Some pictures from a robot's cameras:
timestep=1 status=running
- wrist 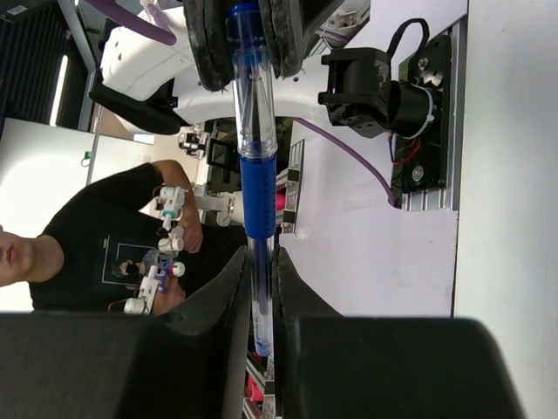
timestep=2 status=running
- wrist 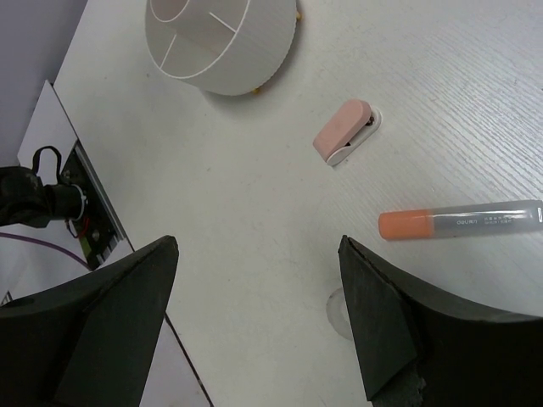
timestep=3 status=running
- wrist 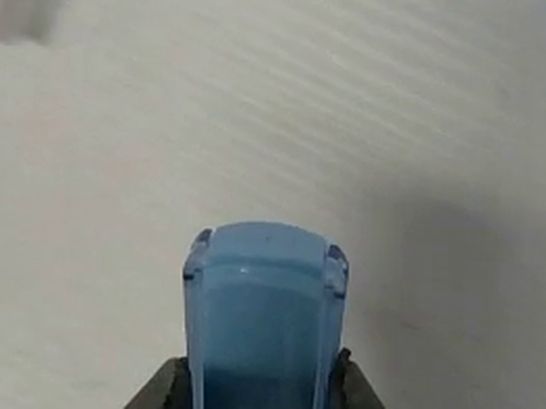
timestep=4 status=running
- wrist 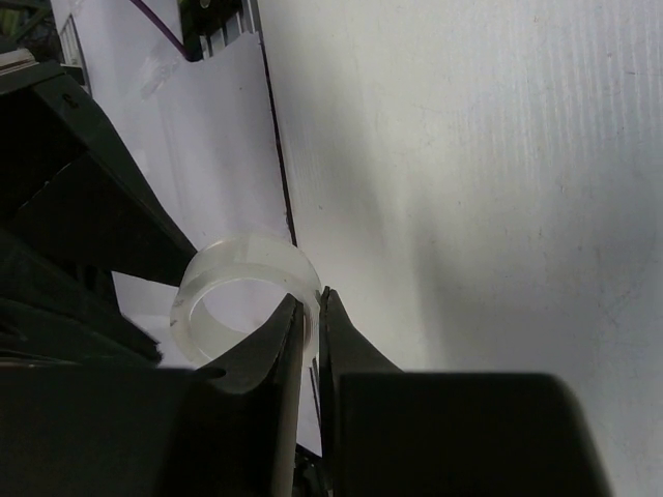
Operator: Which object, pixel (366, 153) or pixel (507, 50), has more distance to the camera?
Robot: pixel (366, 153)
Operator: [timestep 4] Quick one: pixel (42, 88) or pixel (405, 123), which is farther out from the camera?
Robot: pixel (405, 123)
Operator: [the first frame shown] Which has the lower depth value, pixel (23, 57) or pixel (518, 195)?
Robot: pixel (518, 195)
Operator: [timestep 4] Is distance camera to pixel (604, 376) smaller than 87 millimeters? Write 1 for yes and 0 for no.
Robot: 0
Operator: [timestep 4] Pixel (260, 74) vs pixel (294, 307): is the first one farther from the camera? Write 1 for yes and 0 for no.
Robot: 1
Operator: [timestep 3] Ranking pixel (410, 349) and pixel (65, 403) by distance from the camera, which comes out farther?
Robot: pixel (65, 403)
